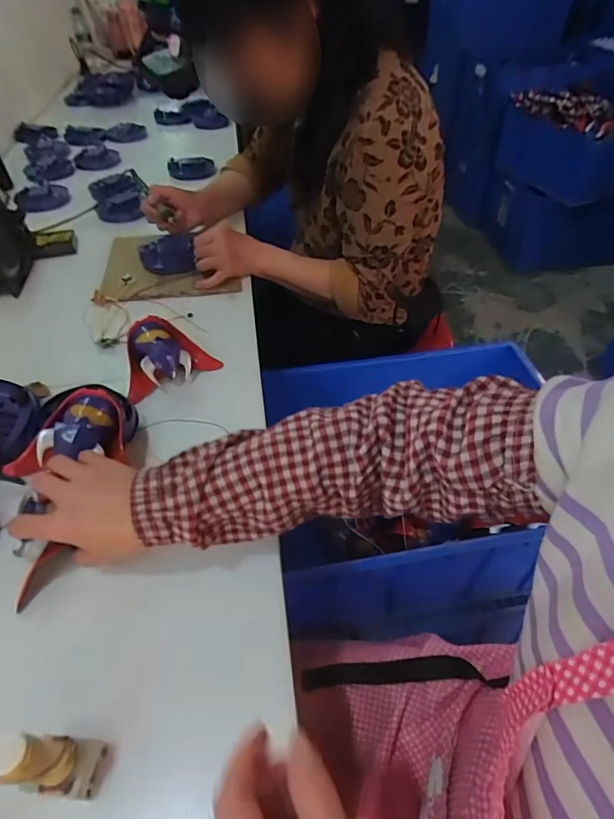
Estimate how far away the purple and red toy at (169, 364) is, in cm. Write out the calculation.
Endpoints: (129, 363), (223, 363)
Actual size ≈ 12.3 cm
Apparent size = 223 - 129 = 94 px
Focal length ≈ 450 px
Distance from the camera = focal length × actual size / apparent size = 450 × 12.3 / 94 = 58.9 cm
